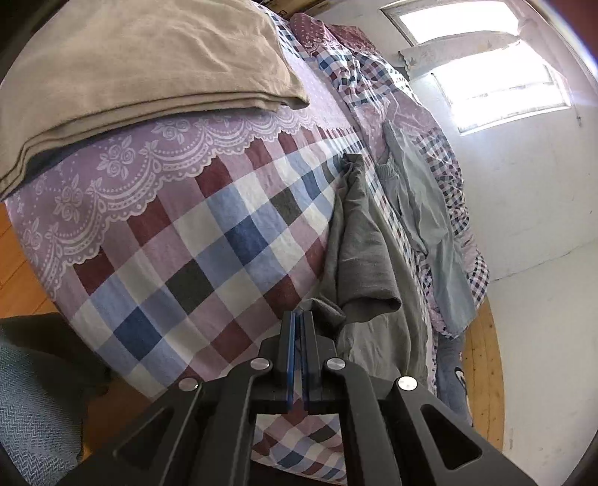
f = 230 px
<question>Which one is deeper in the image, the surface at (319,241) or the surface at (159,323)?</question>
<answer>The surface at (319,241).</answer>
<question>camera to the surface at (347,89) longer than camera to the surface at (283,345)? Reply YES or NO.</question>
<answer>YES.</answer>
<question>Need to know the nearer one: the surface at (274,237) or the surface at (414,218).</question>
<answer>Pretty sure it's the surface at (274,237).</answer>
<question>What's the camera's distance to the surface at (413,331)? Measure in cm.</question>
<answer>About 31.0 centimetres.</answer>
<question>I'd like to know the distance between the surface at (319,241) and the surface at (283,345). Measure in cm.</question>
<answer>Close to 12.1 centimetres.</answer>
